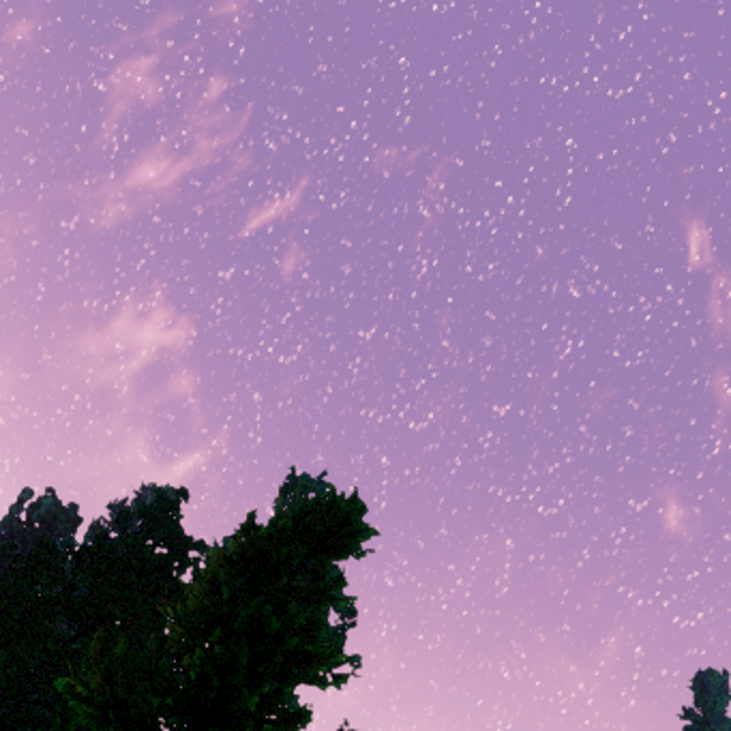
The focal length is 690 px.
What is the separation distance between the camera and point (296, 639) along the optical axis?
1300 centimetres

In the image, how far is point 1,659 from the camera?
4407 cm

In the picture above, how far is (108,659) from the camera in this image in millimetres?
12371

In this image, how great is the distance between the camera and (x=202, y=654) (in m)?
12.2

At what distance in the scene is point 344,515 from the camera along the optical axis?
17.4 meters

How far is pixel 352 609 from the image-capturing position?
2192 inches

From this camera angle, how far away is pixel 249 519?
658 inches

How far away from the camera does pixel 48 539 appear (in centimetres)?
5706
